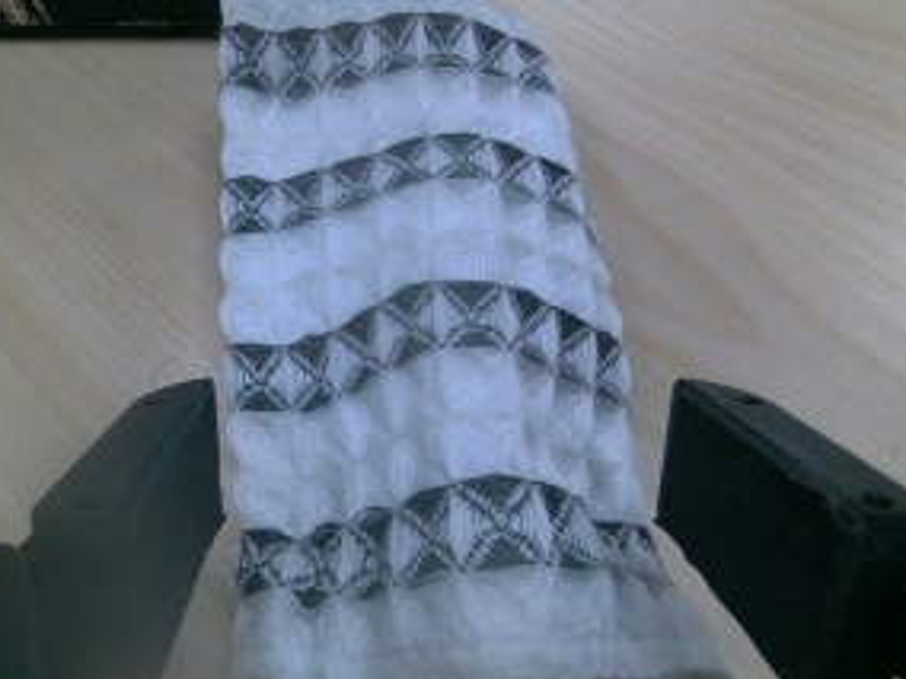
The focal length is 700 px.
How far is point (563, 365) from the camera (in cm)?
11.0
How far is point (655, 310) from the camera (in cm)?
14.8
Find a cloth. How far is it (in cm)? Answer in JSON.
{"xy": [467, 600], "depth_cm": 8.2}
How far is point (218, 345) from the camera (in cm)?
14.6
